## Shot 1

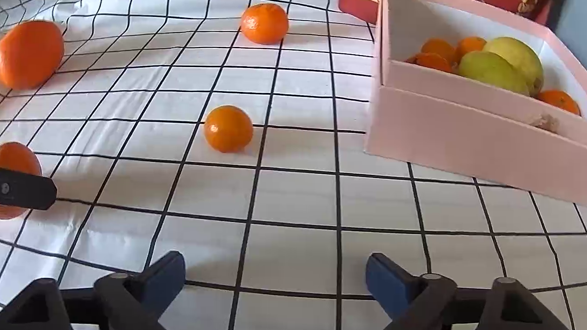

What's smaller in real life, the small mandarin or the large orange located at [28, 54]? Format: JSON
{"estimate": "small mandarin"}
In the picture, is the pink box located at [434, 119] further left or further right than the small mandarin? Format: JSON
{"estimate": "right"}
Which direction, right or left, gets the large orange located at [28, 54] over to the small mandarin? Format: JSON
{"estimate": "right"}
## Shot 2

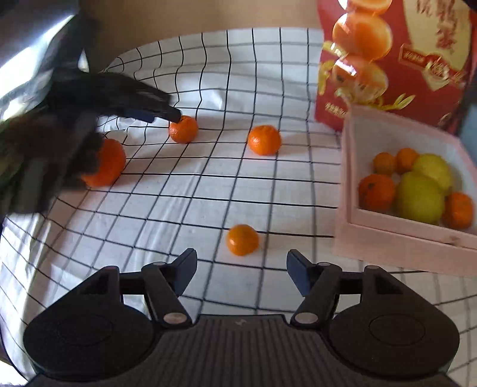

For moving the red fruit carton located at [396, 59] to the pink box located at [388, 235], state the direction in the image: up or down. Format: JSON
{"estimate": "down"}
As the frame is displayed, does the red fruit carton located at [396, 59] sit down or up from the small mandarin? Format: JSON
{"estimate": "up"}
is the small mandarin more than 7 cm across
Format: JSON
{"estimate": false}
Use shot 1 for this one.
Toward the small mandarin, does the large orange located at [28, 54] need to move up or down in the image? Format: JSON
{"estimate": "down"}
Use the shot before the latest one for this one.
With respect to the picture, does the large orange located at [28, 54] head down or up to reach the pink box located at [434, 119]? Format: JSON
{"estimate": "down"}
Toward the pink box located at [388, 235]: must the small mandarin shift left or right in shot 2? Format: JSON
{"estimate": "right"}
